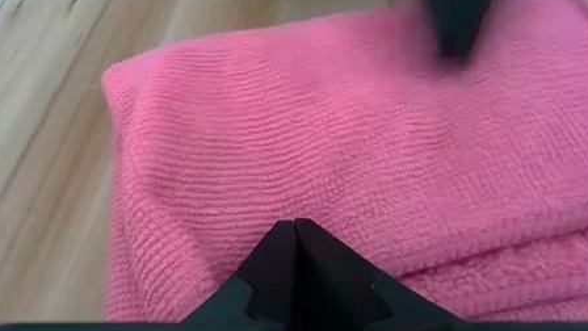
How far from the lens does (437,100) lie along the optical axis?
0.132 meters

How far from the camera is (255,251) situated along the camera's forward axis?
0.278 feet

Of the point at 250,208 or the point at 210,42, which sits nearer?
the point at 250,208

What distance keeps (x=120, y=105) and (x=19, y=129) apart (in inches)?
1.69

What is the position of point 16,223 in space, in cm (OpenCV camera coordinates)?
(-8.5, 1.8, 12.2)

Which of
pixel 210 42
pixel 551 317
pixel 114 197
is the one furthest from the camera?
pixel 210 42

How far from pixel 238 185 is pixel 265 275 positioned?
0.049 m

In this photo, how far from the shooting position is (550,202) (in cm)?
11.2

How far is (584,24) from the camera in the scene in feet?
0.473

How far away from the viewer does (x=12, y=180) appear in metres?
0.130

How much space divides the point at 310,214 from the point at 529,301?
55 mm

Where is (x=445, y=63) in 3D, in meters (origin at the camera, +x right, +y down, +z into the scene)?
(0.047, -0.032, 0.139)

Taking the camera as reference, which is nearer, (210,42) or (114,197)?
(114,197)

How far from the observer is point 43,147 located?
137 millimetres

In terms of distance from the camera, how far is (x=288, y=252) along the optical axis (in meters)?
0.084

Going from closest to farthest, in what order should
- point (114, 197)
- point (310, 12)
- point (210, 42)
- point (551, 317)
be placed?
1. point (551, 317)
2. point (114, 197)
3. point (210, 42)
4. point (310, 12)

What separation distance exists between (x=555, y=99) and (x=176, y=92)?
0.371 feet

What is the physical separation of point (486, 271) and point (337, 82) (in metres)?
0.068

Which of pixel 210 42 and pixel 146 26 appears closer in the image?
pixel 210 42

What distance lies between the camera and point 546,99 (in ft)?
0.426

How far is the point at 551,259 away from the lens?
10.9cm

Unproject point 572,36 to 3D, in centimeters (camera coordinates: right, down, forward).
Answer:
(8.7, -4.1, 14.2)

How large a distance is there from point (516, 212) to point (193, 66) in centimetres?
10.4
